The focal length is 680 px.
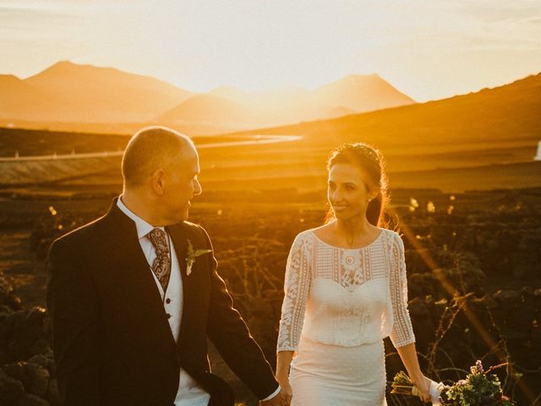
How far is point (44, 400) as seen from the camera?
5.66 m

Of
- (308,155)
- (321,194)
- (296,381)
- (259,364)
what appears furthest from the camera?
(308,155)

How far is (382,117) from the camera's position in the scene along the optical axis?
2638 inches

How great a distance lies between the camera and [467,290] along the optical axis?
32.5ft

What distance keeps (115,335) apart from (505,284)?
1259cm

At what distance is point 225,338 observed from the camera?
3.23 metres

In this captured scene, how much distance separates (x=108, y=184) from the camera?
1588 inches

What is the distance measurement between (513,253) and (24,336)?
1077 cm

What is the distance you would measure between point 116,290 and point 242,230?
16686 mm

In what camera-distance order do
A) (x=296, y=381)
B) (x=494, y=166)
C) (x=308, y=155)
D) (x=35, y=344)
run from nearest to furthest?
(x=296, y=381)
(x=35, y=344)
(x=494, y=166)
(x=308, y=155)

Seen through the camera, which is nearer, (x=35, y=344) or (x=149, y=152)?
(x=149, y=152)

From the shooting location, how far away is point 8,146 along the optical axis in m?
67.0

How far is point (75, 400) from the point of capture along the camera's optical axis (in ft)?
8.52

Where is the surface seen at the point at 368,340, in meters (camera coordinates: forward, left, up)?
(3.86, -0.55, -0.78)

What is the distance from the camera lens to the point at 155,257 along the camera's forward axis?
2883mm

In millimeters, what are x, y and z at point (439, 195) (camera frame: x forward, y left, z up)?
(28891, -7172, 304)

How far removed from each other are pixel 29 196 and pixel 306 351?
107 feet

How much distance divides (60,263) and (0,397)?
3.44 metres

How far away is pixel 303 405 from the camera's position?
3.82m

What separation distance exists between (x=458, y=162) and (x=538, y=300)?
34.9m

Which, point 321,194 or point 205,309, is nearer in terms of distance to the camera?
point 205,309

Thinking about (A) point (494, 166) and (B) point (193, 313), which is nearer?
(B) point (193, 313)

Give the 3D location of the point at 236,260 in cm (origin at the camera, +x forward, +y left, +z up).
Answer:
(1210, 61, -101)
